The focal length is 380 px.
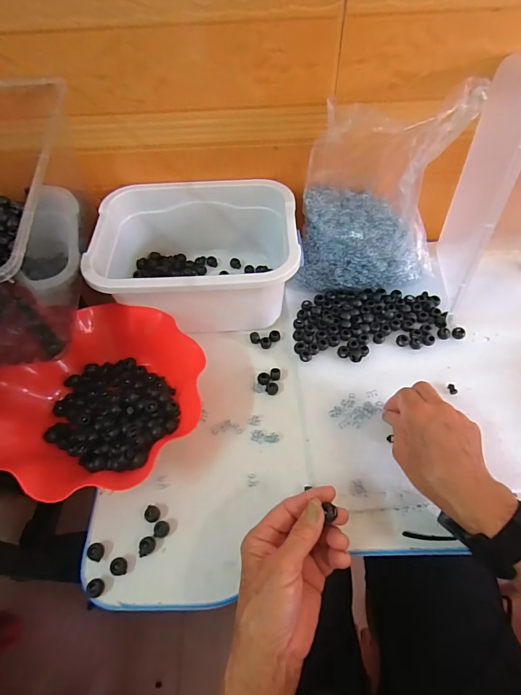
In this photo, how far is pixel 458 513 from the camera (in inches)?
12.30

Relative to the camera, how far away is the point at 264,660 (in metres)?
0.276

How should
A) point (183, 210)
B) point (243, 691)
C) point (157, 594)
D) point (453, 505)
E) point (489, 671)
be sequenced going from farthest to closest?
point (183, 210) → point (489, 671) → point (157, 594) → point (453, 505) → point (243, 691)

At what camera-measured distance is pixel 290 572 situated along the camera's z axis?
29.3 cm

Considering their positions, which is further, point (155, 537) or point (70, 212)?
point (70, 212)

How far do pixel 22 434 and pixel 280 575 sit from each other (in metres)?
0.314

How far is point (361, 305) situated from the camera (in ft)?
1.701

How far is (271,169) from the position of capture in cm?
51.7

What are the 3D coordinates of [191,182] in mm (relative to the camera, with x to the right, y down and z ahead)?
(-93, -224, 518)

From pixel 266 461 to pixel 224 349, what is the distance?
0.162 m

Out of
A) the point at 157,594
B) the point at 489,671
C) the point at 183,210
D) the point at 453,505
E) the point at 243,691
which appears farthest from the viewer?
the point at 183,210

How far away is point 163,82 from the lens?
0.424 metres

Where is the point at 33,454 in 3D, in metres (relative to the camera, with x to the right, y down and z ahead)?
(-0.238, 0.113, 0.401)

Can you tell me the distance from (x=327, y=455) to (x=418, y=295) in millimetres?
265

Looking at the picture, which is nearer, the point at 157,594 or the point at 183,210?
the point at 157,594

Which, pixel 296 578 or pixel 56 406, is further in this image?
pixel 56 406

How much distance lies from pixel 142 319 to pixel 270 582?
1.038 feet

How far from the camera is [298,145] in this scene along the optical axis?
489 millimetres

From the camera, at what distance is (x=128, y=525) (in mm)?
392

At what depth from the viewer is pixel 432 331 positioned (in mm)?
495

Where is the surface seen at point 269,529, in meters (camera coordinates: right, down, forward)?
(0.008, 0.158, 0.330)

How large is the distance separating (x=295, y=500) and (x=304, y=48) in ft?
1.485

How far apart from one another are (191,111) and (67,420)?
1.298 ft
